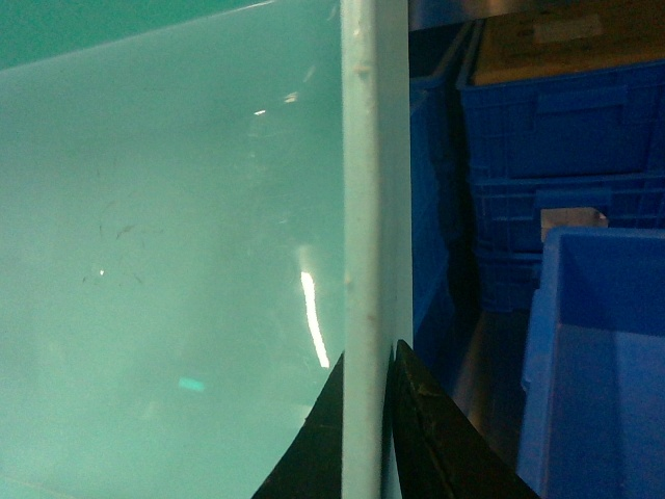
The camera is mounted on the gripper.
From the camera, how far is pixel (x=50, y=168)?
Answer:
194 mm from the camera.
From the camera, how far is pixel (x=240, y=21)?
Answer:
156 mm from the camera.
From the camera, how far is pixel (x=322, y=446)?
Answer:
66 mm from the camera.
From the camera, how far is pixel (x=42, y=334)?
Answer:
199 mm from the camera.
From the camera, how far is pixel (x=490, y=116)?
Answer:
625 mm from the camera.
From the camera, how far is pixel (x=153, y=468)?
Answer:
176 mm from the camera.
